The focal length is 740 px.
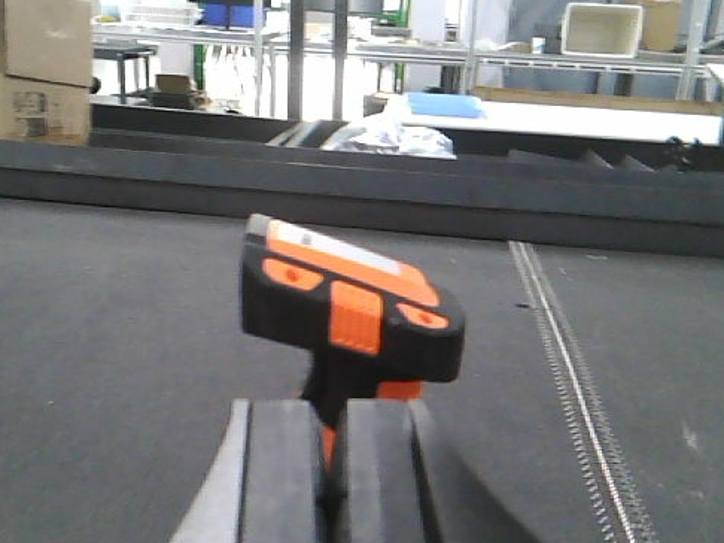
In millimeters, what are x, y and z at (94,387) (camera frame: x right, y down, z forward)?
(-192, 83, 523)

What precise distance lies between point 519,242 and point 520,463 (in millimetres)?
466

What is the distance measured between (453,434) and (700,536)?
152mm

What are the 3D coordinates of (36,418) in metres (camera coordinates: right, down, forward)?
(-0.216, 0.097, 0.482)

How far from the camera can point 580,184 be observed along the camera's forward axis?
2.884 feet

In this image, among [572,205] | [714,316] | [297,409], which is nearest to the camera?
[297,409]

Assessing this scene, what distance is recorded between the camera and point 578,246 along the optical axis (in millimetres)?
897

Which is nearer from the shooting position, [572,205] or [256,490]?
[256,490]

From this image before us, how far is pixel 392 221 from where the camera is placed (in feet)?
3.005

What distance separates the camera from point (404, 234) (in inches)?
35.60

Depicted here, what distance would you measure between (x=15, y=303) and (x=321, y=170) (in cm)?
39.6

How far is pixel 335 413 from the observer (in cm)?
32.2

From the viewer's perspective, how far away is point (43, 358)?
22.00 inches

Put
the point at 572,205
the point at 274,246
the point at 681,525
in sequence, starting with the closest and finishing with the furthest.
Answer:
the point at 274,246 < the point at 681,525 < the point at 572,205

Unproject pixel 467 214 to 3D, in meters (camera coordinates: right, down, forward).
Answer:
(0.128, -0.070, 0.904)

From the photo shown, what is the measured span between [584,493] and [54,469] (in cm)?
31.5

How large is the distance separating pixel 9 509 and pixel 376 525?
373 mm

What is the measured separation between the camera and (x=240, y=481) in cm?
10.0

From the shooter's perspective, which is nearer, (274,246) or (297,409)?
(297,409)

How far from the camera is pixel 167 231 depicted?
86.3cm

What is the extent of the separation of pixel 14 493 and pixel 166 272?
0.353 m

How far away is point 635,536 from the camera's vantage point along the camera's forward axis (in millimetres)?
417

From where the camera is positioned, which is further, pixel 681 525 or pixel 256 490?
pixel 681 525
